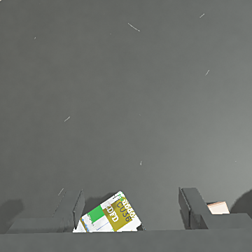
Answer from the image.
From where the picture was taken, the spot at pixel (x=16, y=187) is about 0.260 m away.
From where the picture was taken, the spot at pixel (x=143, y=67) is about 0.289 m away.
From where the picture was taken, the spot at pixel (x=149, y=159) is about 0.256 m away.
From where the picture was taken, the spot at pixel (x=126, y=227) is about 0.220 m away.
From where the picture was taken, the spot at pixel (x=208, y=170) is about 0.248 m away.
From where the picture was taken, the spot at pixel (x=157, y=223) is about 0.237 m away.
